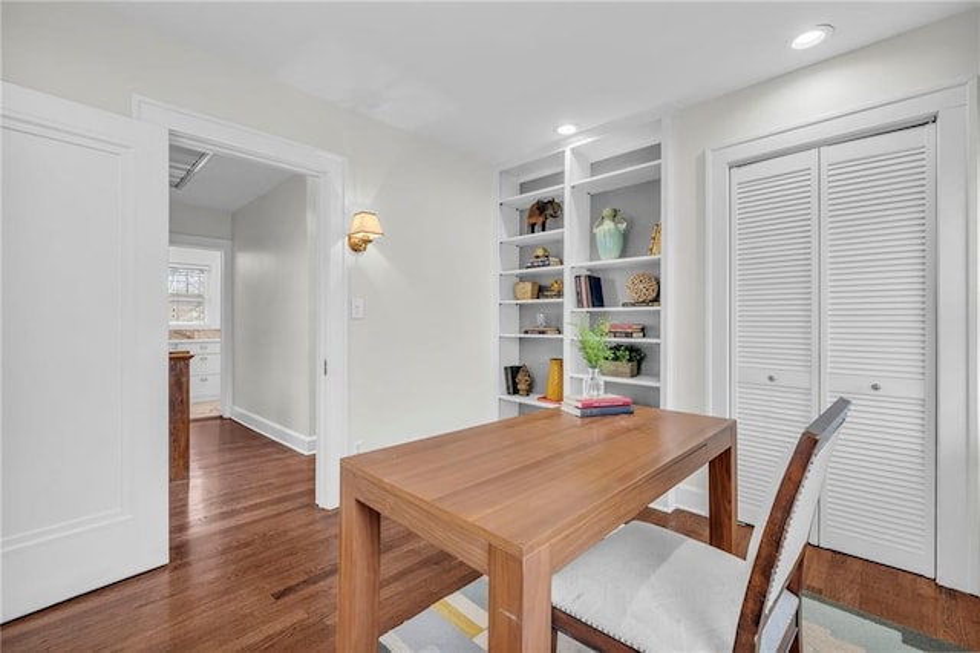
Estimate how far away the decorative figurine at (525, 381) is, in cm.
381.8
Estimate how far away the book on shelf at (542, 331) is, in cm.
365.6
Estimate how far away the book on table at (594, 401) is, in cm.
182.5
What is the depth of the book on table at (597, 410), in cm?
181.0
